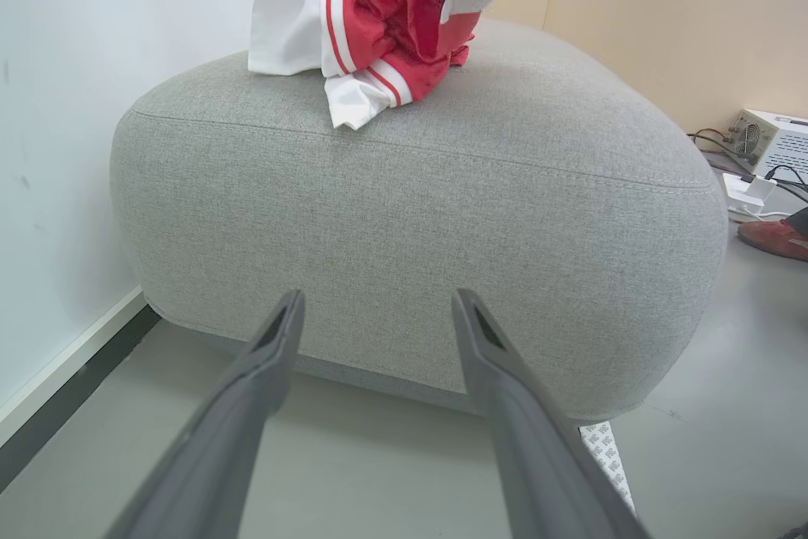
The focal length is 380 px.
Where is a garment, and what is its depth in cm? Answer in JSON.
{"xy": [384, 44], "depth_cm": 28.2}
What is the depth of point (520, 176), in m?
0.26
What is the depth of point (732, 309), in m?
0.59
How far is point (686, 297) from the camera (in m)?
0.26
